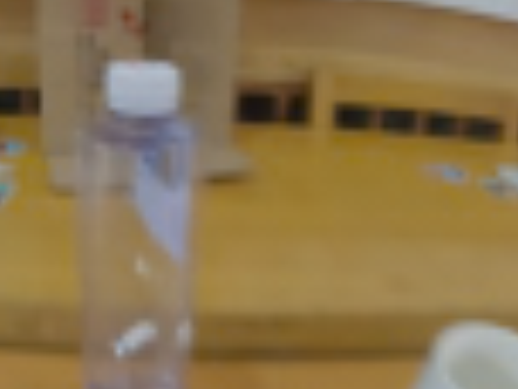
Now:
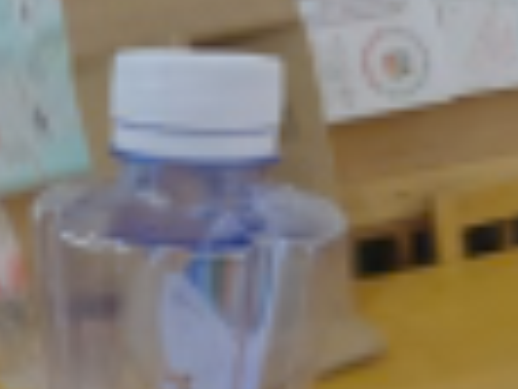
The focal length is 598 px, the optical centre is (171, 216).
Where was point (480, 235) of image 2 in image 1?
[350, 113]
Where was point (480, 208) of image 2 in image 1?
[355, 91]
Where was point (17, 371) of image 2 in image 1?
out of view
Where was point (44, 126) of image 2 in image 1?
out of view
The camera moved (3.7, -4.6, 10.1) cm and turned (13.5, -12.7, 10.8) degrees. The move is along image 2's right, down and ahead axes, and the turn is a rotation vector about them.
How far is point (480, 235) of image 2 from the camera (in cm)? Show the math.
Match in image 1: (350, 113)
Lens distortion: too large to triangulate
Depth by eye ≈ 71.5 cm
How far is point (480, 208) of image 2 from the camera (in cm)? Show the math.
Match in image 1: (355, 91)
Lens distortion: too large to triangulate
Depth by eye ≈ 67.9 cm
